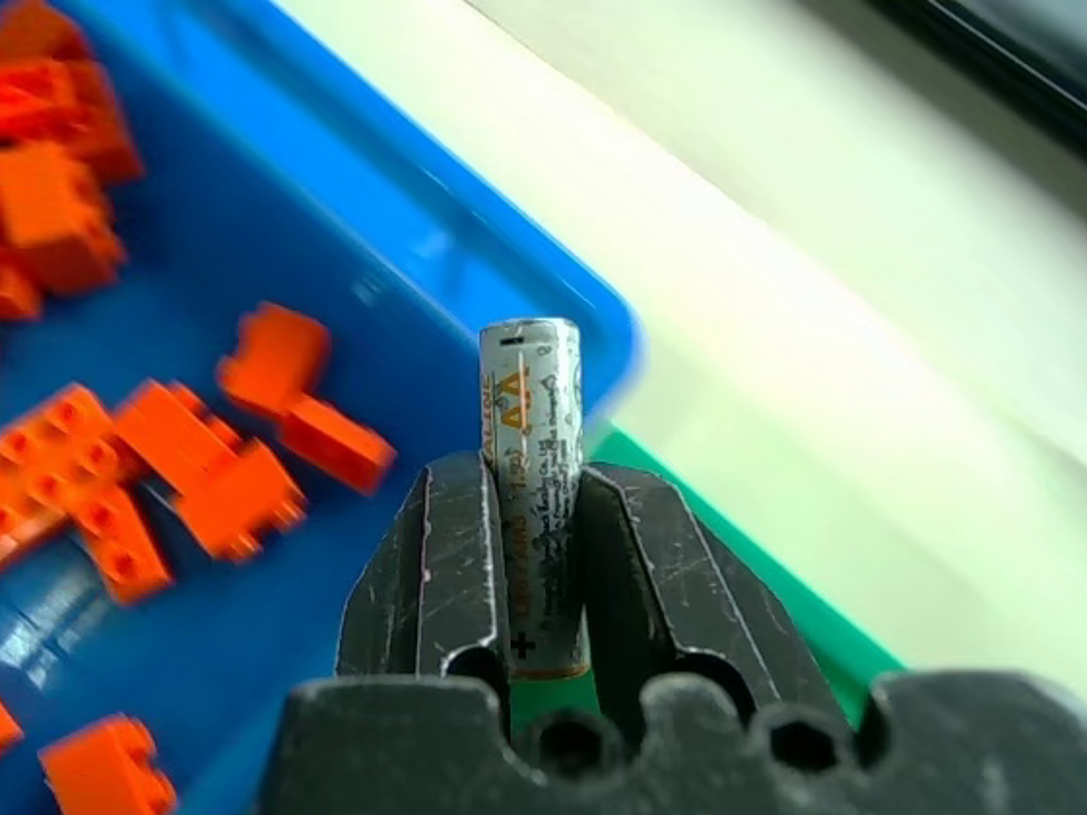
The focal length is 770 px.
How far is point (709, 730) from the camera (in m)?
0.060
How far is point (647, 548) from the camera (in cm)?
7.6
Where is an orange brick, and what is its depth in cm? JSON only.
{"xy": [113, 796], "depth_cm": 17.8}
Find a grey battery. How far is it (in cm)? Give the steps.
Pixel: (528, 358)
Opposite edges: (529, 321), (537, 678)
Apparent size = sqrt((537 - 529)^2 + (678 - 321)^2) = 357 px
Actual size: about 4.8 cm
Depth = focal length * actual size / apparent size = 770 * 4.8 / 357 = 10.4 cm
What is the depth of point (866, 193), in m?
0.246
